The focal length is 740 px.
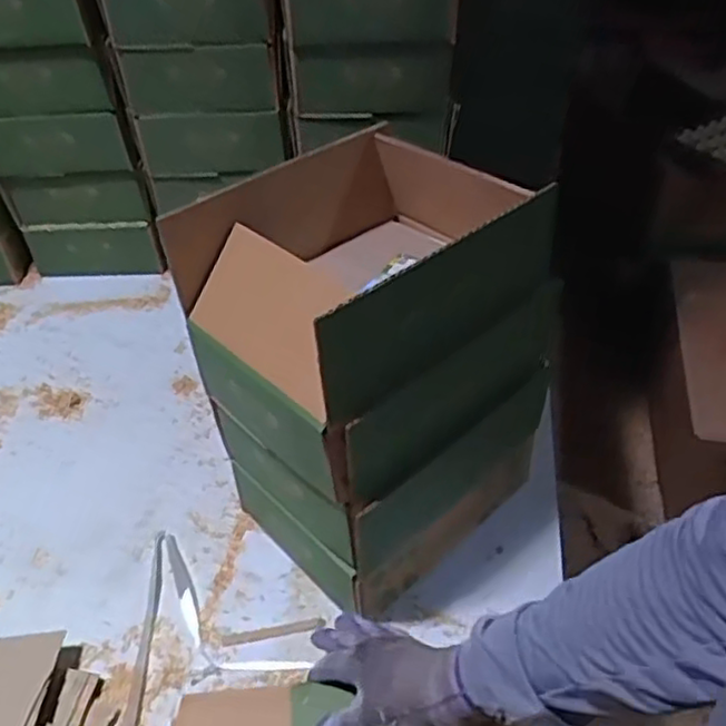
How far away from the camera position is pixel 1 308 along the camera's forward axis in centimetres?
112.2

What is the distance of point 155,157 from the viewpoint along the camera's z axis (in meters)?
1.032

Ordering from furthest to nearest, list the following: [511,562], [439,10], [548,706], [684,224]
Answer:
[684,224] → [439,10] → [511,562] → [548,706]

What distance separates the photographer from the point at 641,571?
0.447 meters

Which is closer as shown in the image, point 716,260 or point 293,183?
point 293,183

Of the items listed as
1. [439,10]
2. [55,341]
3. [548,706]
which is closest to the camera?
[548,706]

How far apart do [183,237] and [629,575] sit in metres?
0.408

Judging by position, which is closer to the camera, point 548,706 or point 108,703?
point 548,706

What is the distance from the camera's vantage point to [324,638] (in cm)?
64.9

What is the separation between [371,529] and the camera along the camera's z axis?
601 mm

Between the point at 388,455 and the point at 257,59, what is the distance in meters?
0.593

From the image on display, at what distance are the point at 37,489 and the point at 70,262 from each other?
1.433ft

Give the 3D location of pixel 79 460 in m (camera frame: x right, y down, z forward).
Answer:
(-0.335, 0.115, 0.888)

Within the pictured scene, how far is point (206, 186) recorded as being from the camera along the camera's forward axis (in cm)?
106.8

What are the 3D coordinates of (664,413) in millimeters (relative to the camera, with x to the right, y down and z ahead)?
(729, 122, 1795)

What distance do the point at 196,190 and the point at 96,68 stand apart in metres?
0.207

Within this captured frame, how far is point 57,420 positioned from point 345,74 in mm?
572

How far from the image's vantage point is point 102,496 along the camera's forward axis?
0.844 m

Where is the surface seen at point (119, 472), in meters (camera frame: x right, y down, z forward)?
(-0.281, 0.126, 0.868)

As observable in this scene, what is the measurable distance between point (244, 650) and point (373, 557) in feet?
0.546

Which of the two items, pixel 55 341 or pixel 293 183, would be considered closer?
pixel 293 183

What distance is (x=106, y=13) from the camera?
35.41 inches

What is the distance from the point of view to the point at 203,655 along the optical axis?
2.268 ft
